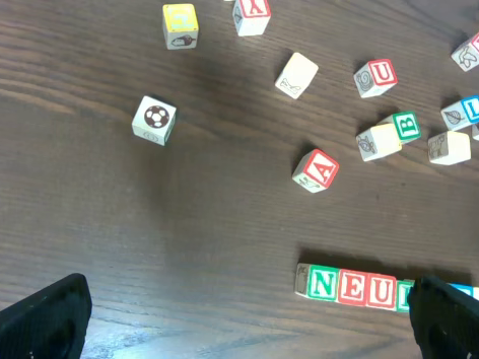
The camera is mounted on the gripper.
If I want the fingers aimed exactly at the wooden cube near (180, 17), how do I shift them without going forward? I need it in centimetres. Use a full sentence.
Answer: To face the wooden cube near (180, 17) head-on, the hand should translate 6.4 cm left and 7.1 cm up.
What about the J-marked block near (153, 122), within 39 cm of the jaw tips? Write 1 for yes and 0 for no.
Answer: 1
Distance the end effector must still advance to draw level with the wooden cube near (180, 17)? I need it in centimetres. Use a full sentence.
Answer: Along the gripper's pointing direction, the wooden cube near (180, 17) lies ahead of the fingertips by 28.0 cm.
